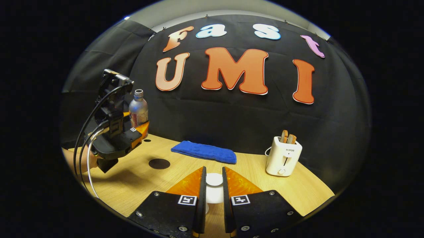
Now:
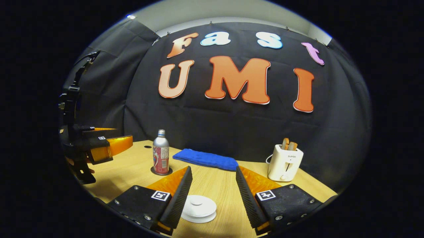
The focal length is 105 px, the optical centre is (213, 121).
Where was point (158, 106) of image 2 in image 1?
[156, 99]
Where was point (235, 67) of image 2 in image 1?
[231, 58]
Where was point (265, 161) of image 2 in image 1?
[264, 153]
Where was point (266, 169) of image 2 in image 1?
[264, 162]
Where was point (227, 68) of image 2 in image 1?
[223, 59]
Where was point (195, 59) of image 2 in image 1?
[190, 51]
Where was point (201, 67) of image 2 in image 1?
[197, 59]
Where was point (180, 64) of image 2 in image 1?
[176, 57]
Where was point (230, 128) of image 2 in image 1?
[227, 119]
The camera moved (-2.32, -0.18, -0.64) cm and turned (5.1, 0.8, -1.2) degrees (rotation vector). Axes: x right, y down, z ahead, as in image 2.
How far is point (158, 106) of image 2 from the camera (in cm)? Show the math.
Match in image 1: (156, 99)
Lens distortion: too large to triangulate
Depth by eye ≈ 69.6 cm
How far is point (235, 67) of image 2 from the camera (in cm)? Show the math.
Match in image 1: (231, 58)
Lens distortion: too large to triangulate
Depth by eye ≈ 53.3 cm
